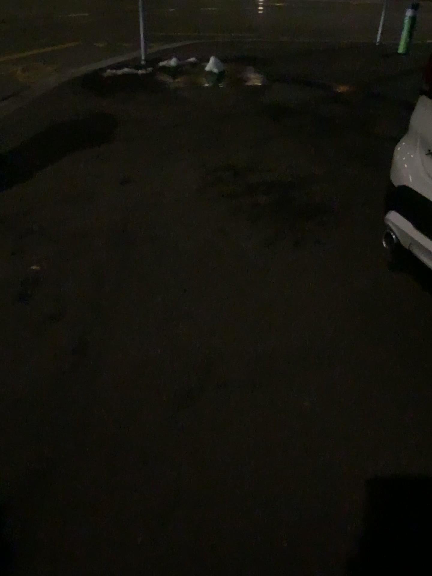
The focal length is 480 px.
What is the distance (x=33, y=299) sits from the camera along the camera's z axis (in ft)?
6.95

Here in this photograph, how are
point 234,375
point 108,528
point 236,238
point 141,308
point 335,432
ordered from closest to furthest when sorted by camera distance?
point 108,528 → point 335,432 → point 234,375 → point 141,308 → point 236,238

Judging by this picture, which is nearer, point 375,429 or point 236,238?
point 375,429

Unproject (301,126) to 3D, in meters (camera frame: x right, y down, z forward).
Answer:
(0.82, -1.47, 4.55)

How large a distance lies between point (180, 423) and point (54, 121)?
3578mm

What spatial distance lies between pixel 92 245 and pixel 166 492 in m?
1.48

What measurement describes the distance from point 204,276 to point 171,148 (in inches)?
73.5

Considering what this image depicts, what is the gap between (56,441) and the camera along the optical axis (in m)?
1.53

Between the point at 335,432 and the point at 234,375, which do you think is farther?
the point at 234,375

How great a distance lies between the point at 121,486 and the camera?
140 centimetres

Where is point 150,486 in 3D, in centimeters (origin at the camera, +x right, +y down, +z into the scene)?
(-19, 60, 141)

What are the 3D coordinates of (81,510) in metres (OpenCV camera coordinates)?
(-0.37, 0.64, 1.34)

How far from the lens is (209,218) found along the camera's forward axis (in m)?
2.87

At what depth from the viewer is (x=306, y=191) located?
3.29m

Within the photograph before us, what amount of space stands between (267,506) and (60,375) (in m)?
0.87

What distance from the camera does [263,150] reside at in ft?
12.9

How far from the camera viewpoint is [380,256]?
2590 millimetres

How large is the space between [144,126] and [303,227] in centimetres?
217

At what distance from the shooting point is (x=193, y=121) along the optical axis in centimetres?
452

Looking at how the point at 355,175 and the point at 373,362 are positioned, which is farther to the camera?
the point at 355,175

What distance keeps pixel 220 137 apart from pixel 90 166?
4.14ft

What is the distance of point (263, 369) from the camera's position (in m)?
1.84

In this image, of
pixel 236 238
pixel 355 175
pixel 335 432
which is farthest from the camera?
pixel 355 175
